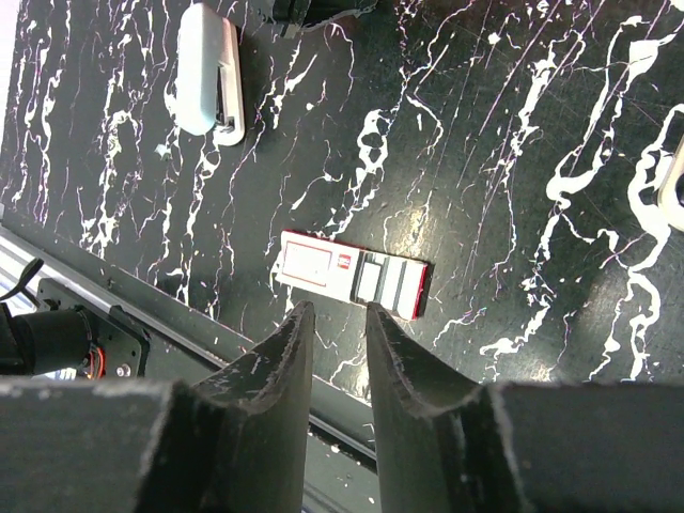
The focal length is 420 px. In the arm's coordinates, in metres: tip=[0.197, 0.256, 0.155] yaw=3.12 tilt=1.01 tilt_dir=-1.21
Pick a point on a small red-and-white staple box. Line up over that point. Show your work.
Small red-and-white staple box: pixel (353, 273)
Where the gripper would land: (455, 296)
Offset right in the picture ≈ -0.066 m
Offset up in the picture ≈ 0.016 m
Picture right, in the arm's axes = (cos(yaw), sin(yaw)) = (cos(3.12), sin(3.12)) = (-1.000, 0.022)
Picture up, in the arm's axes = (-sin(yaw), cos(yaw)) = (-0.022, -1.000)
Move = offset right · picture right + offset up · picture up = -0.066 · (-1.000, 0.022) + 0.016 · (-0.022, -1.000) = (0.066, -0.017) m
Target = tip + move = (0.197, 0.256) + (0.066, -0.017) = (0.263, 0.239) m
Distance to move = √(0.066² + (-0.017)²) = 0.068 m
Lined up to begin with (within 0.02 m)? 0.068 ≥ 0.02, so no
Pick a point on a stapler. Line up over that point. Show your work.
Stapler: pixel (208, 80)
Where the gripper would land: (455, 296)
Offset right in the picture ≈ -0.170 m
Offset up in the picture ≈ 0.163 m
Picture right, in the arm's axes = (cos(yaw), sin(yaw)) = (cos(3.12), sin(3.12)) = (-1.000, 0.022)
Picture up, in the arm's axes = (-sin(yaw), cos(yaw)) = (-0.022, -1.000)
Move = offset right · picture right + offset up · picture up = -0.170 · (-1.000, 0.022) + 0.163 · (-0.022, -1.000) = (0.166, -0.167) m
Target = tip + move = (0.197, 0.256) + (0.166, -0.167) = (0.363, 0.089) m
Distance to move = √(0.166² + (-0.167)²) = 0.235 m
Lined up to begin with (within 0.02 m)? 0.235 ≥ 0.02, so no
